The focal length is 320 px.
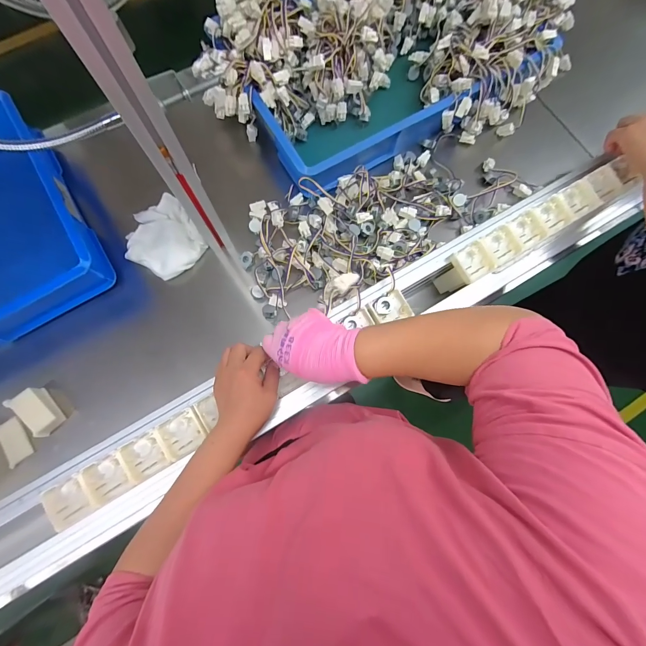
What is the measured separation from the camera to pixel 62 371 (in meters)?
0.59

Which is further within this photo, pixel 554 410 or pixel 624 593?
pixel 554 410

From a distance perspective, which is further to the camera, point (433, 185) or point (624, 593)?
point (433, 185)

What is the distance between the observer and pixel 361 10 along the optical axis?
57.8 centimetres

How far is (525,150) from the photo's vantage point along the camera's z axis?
101.9 cm

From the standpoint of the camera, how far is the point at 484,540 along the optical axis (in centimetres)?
18.1

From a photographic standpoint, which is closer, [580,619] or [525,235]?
[580,619]

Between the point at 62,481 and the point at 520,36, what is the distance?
3.537 feet

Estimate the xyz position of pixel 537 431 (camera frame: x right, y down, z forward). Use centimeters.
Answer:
(14.3, 7.2, 21.2)

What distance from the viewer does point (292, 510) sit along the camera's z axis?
255mm

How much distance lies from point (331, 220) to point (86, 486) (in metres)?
0.56

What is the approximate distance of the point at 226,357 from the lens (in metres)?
0.41

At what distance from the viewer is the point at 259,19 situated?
0.56 metres

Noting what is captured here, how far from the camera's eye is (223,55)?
1.892 feet

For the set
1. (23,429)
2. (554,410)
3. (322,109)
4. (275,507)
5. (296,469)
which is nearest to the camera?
(554,410)

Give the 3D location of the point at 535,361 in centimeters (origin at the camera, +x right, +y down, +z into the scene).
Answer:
(17.9, 3.2, 26.8)

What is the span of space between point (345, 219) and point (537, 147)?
811 mm

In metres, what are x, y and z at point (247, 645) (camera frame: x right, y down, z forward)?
(-0.044, 0.190, 0.187)

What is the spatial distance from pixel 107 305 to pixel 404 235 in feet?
1.97

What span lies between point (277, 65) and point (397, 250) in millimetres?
428

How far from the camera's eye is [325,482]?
0.876 ft

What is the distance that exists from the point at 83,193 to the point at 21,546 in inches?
26.40

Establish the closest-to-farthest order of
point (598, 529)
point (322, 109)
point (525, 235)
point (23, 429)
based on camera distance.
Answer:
point (598, 529), point (525, 235), point (23, 429), point (322, 109)
